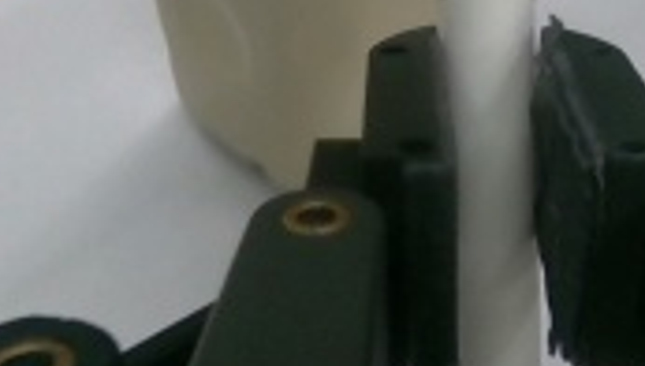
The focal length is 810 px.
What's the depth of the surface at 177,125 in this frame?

The camera is 11.4 inches from the surface at 177,125.

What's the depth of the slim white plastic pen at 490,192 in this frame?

The camera is 4.1 inches from the slim white plastic pen at 490,192.

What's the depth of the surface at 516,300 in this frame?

The camera is 4.1 inches from the surface at 516,300.

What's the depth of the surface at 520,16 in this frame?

The camera is 4.1 inches from the surface at 520,16.

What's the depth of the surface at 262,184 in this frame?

The camera is 10.8 inches from the surface at 262,184.

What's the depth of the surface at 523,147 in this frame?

The camera is 4.1 inches from the surface at 523,147.

